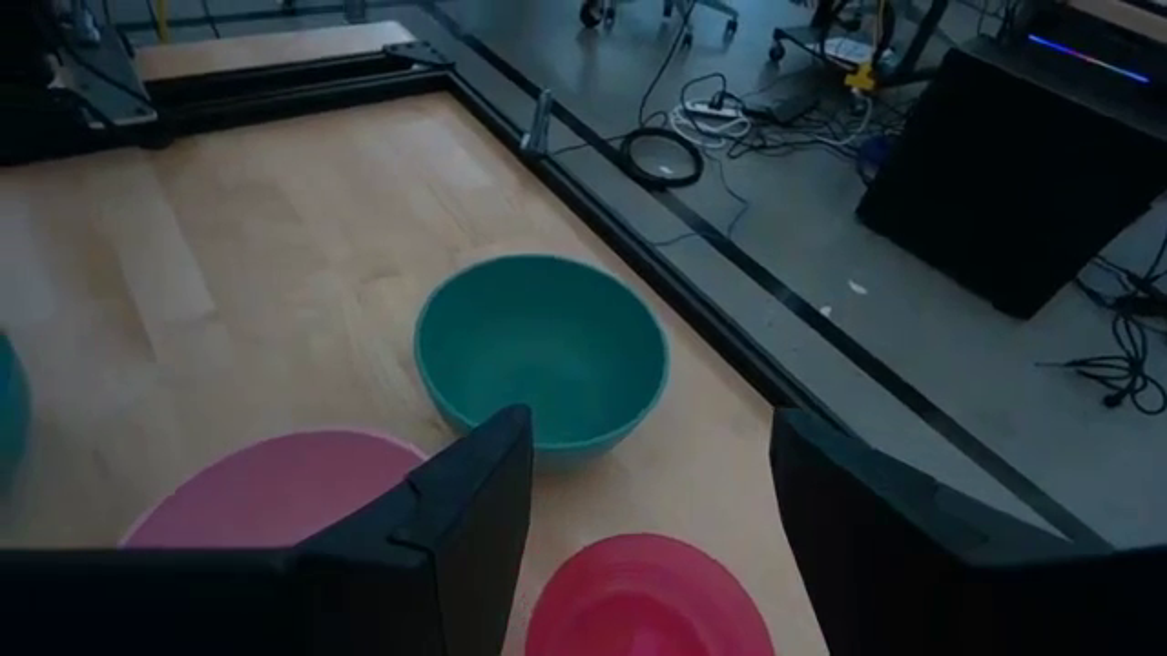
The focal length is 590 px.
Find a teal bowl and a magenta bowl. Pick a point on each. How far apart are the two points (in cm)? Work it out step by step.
Teal bowl: pixel (538, 356), depth ≈ 42.1 cm
Magenta bowl: pixel (637, 593), depth ≈ 32.6 cm
Gap across the image ≈ 14.1 cm
Depth gap = 42.1 − 32.6 = 9.5 cm
Total distance = √(gap across the image² + depth gap²) = √(14.1² + 9.5²) = 17.0 cm
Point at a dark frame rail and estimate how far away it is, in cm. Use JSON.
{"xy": [693, 290], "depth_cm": 49.8}
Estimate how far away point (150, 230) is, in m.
0.46
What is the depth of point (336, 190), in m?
0.53
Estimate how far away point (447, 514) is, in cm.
6.6
